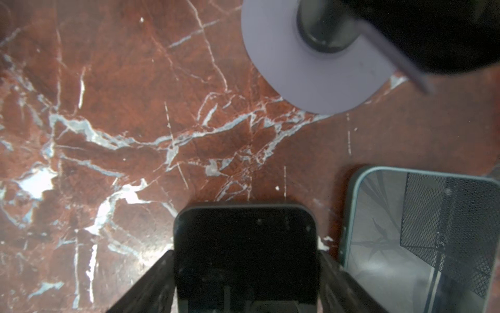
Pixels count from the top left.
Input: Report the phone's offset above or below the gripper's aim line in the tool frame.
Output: up: 13mm
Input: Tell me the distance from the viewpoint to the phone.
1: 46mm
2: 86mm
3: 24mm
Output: 2
